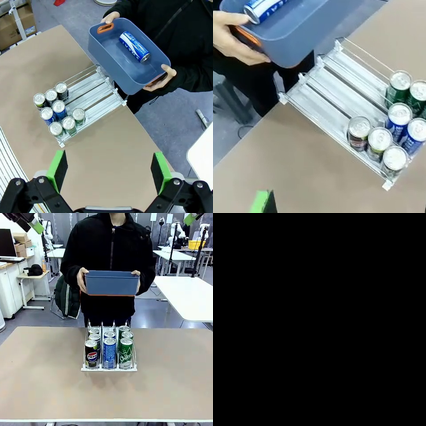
* **lens-to-pixel column 325, row 105 distance:** 76.4 centimetres
* **excess range of pixel column 253, row 74 relative to pixel column 410, row 101:** 26.8 centimetres
* **pixel column 412, row 103 depth value:** 63.8 centimetres
* **measured distance pixel column 398, row 121 to the white dispenser seen at column 331, row 84:** 26.3 centimetres
